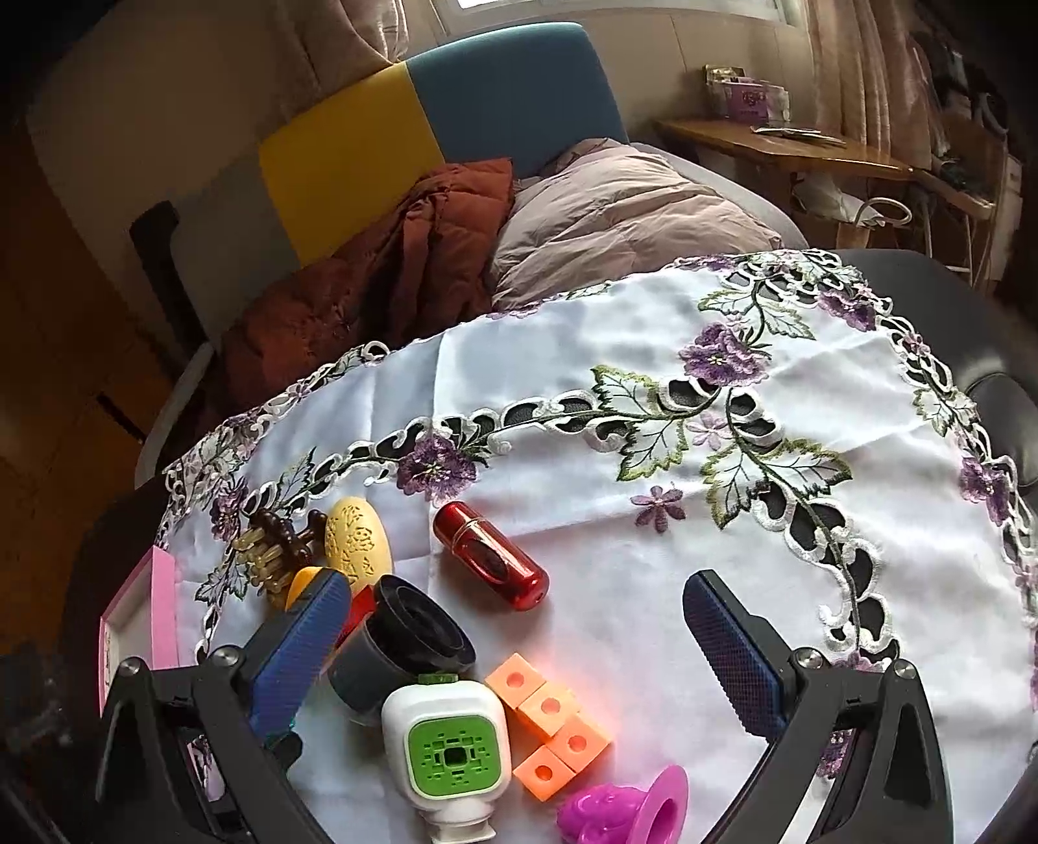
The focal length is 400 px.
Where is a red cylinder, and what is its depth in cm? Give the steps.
Location: (490, 556)
Endpoints: (474, 573), (506, 537)
Size in pixels = √((506 − 474)² + (573 − 537)²) = 48 px
Real size ≈ 2.4 cm
Distance from the camera = focal length × real size ÷ size in pixels = 400 × 2.4 ÷ 48 = 20.0 cm
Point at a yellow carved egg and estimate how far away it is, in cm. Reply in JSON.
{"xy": [357, 536], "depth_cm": 21.2}
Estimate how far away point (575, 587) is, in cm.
18.8
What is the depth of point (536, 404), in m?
0.266
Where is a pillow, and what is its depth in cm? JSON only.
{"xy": [623, 208], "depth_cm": 39.3}
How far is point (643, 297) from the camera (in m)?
0.300
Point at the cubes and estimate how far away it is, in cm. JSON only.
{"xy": [552, 728], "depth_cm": 13.2}
